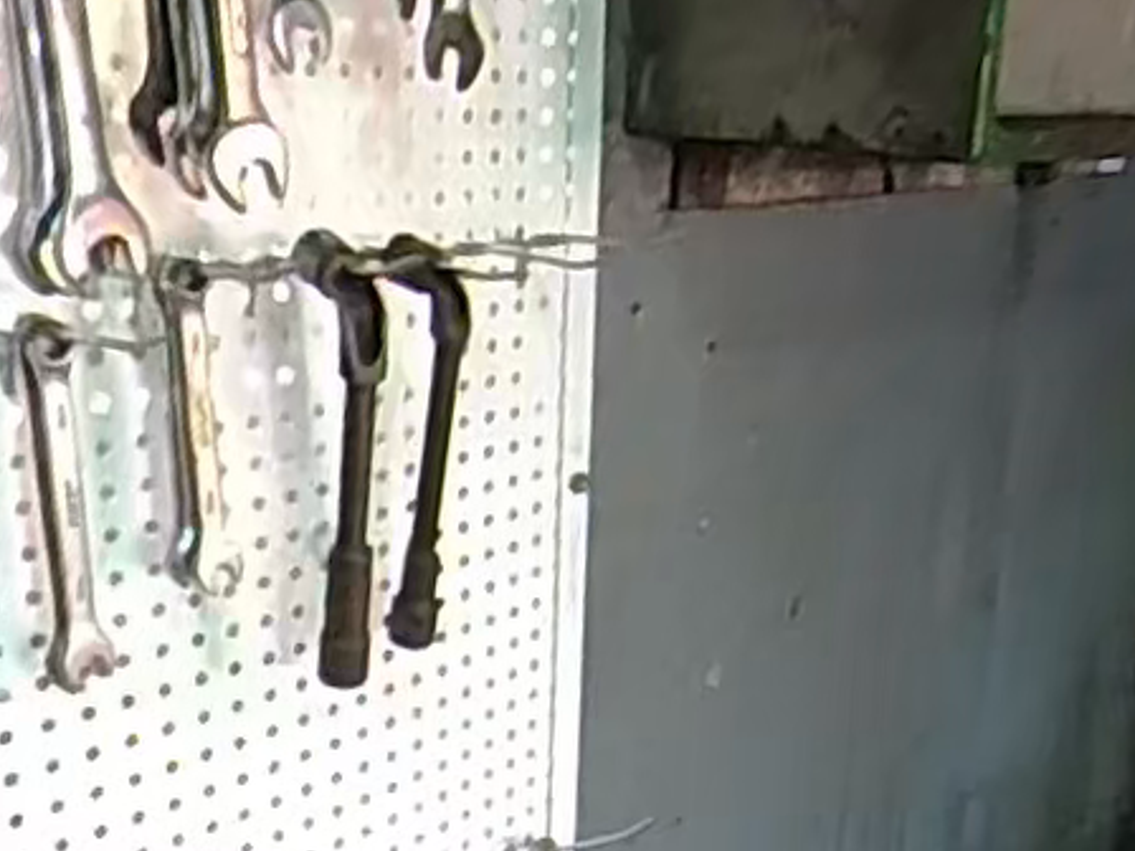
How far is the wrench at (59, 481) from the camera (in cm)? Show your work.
Opposite edges: (45, 316), (82, 688)
Actual size across the line of sight ≈ 12.2 cm
Apparent size = √((82 − 45)² + (688 − 316)²) = 374 px
Focal length ≈ 1540 px
Depth = focal length × actual size ÷ apparent size = 1540 × 12.2 ÷ 374 = 50.2 cm
